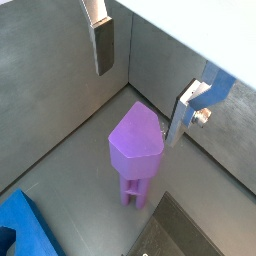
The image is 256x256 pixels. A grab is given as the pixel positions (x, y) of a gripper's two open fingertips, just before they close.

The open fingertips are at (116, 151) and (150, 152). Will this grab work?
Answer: No

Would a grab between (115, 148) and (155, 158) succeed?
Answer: No

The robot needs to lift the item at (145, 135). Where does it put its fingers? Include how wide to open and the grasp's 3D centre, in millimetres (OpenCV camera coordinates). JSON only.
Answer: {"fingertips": [[103, 147], [168, 160]], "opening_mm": 77, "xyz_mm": [12, 22, 184]}

